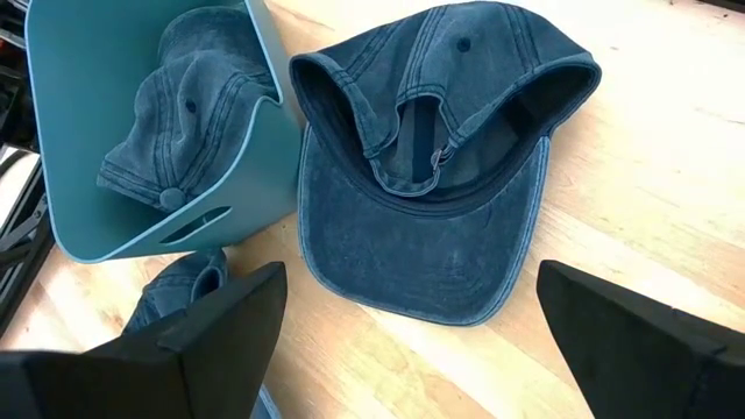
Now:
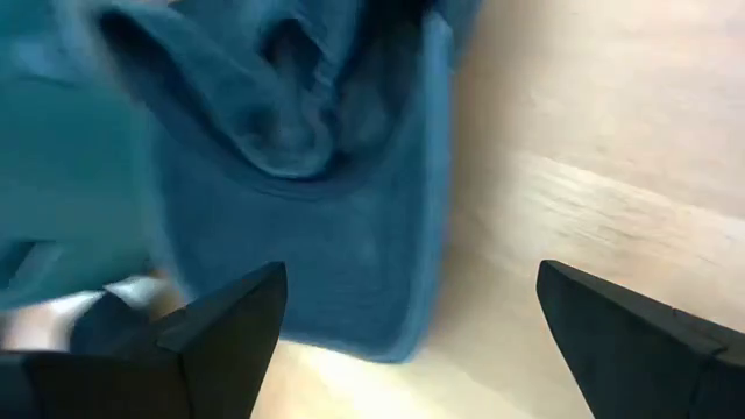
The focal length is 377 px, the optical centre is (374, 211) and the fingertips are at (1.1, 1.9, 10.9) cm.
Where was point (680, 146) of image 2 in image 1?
[647, 226]
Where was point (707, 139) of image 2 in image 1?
[660, 226]
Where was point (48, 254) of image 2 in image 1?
[218, 216]
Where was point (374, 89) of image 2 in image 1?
[473, 154]
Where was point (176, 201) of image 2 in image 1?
[319, 198]
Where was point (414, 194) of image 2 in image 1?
[500, 225]
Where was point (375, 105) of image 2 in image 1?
[472, 164]
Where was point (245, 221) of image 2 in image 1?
[361, 220]
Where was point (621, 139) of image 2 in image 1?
[615, 215]
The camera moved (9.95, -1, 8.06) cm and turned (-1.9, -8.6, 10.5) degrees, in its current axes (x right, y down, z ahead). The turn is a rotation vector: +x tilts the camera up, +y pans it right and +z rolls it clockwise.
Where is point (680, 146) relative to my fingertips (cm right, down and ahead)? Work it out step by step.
Same point in image 1: (647, 226)
Lens distortion: small
Corrected for the turn = (647, 226) rotated by (1.9, 8.6, -10.5) degrees = (741, 152)
Parallax in x = 741 − 680 = 61 px
Pixels from centre = 741 − 374 = 367 px
Depth = (focal length × move right − pixels from centre × move ahead) / parallax = (377 × 9.95 − 367 × 8.06) / 61 = (3751.15 − 2958.02) / 61 = 793.13 / 61 = 13.0 cm
Right of the camera ≈ 10.7 cm
Down from the camera ≈ -2.3 cm
From the fingertips = (right, down, depth) − fingertips = (10.7, -2.3, 13.0) − (1.1, 1.9, 10.9) = (9.6, -4.2, 2.1) cm
Would the fingertips close on that exact spot? no
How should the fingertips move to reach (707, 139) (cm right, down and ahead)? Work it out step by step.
Same point in image 1: (660, 226)
Lens distortion: small
Corrected for the turn = (660, 226) rotated by (1.9, 8.6, -10.5) degrees = (758, 149)
Parallax in x = 758 − 707 = 51 px
Pixels from centre = 758 − 374 = 384 px
Depth = (focal length × move right − pixels from centre × move ahead) / parallax = (377 × 9.95 − 384 × 8.06) / 51 = (3751.15 − 3095.04) / 51 = 656.11 / 51 = 12.9 cm
Right of the camera ≈ 11.6 cm
Down from the camera ≈ -2.5 cm
From the fingertips = (right, down, depth) − fingertips = (11.6, -2.5, 12.9) − (1.1, 1.9, 10.9) = (10.5, -4.4, 2.0) cm
Would the fingertips close on that exact spot? no
